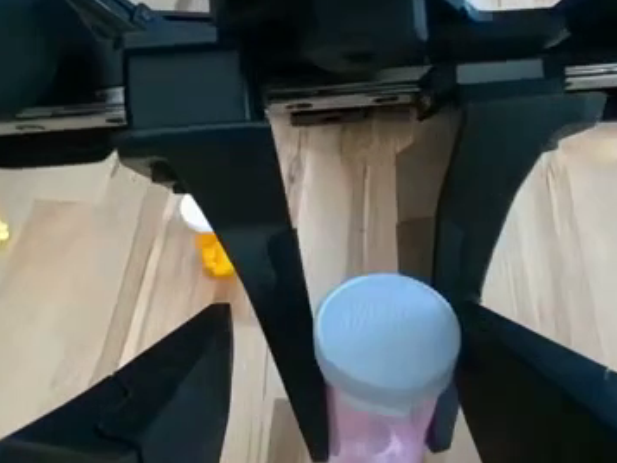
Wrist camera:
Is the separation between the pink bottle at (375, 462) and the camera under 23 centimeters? Yes
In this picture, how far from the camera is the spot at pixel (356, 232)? Approx. 35.0 centimeters
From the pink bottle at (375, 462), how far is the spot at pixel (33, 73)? Approx. 9.7 centimeters
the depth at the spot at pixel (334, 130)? Approx. 39.6 centimeters
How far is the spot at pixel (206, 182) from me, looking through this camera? Approx. 10.7 centimeters
